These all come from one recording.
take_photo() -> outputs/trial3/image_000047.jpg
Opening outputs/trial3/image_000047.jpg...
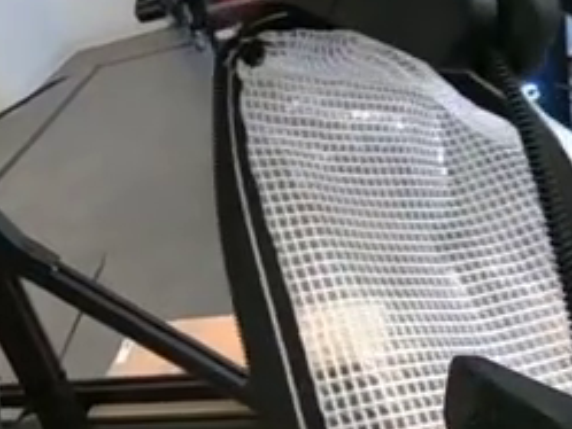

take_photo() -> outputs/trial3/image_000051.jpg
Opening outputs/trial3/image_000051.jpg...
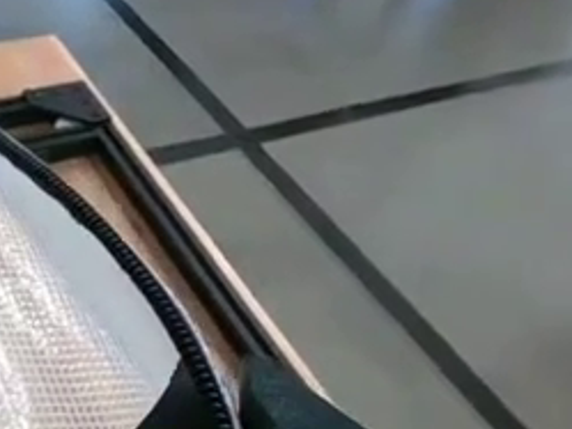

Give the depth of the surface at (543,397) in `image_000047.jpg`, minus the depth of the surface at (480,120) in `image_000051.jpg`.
-256.7 cm
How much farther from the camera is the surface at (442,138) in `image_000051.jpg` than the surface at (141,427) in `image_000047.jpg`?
183.9 cm
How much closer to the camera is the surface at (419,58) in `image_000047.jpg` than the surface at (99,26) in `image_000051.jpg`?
242.1 cm
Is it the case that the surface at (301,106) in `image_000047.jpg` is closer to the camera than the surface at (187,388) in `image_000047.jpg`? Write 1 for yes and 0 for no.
1
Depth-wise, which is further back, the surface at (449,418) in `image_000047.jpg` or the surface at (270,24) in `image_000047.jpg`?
The surface at (270,24) in `image_000047.jpg`
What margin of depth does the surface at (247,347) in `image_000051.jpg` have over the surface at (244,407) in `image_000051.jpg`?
42.6 cm
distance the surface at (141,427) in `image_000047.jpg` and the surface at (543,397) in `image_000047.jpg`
63.6 cm
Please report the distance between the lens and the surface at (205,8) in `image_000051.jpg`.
281.7 cm
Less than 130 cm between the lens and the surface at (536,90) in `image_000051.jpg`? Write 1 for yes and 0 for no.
0
